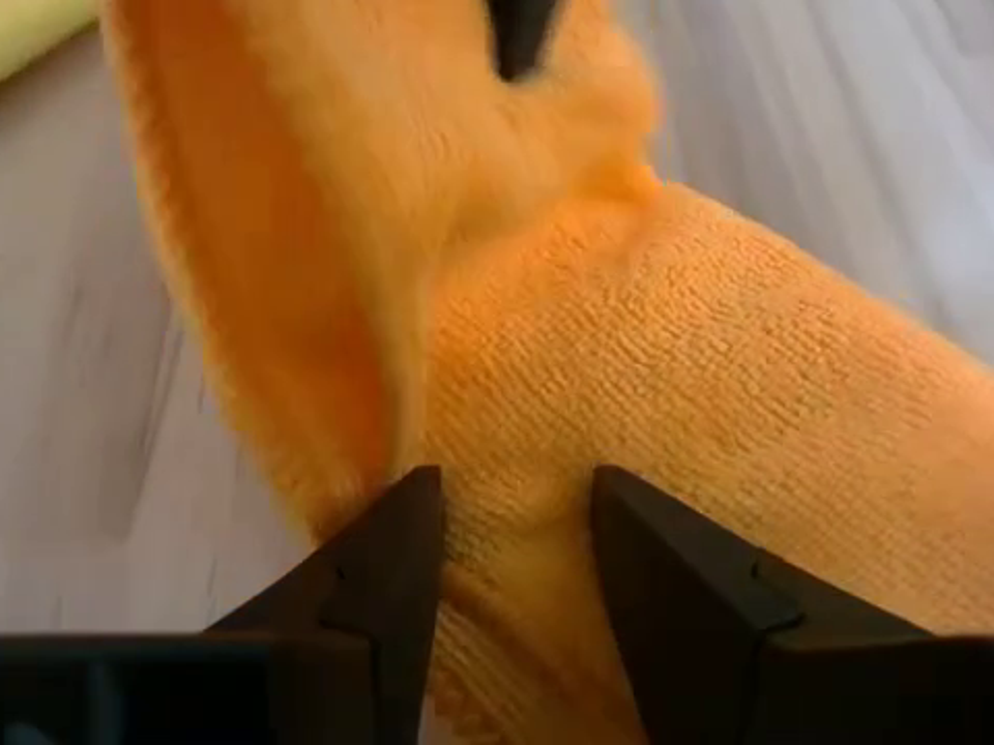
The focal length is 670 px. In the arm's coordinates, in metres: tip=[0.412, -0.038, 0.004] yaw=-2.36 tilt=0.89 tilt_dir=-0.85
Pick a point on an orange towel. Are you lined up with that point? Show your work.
Orange towel: pixel (696, 354)
Where the gripper would land if it went straight down: (532, 489)
Error right in the image ≈ 0.030 m
Error up in the image ≈ 0.024 m
Image right, in the arm's axes = (cos(yaw), sin(yaw)) = (cos(-2.36), sin(-2.36)) = (-0.710, -0.704)
Image up, in the arm's axes = (-sin(yaw), cos(yaw)) = (0.704, -0.710)
Move = error right · image right + error up · image up = 0.030 · (-0.710, -0.704) + 0.024 · (0.704, -0.710) = (-0.004, -0.038) m
New position = tip + move = (0.412, -0.038) + (-0.004, -0.038) = (0.408, -0.076) m
Length of the move = √((-0.004)² + (-0.038)²) = 0.038 m
Lined up (within 0.02 m)? 0.038 ≥ 0.02, so no
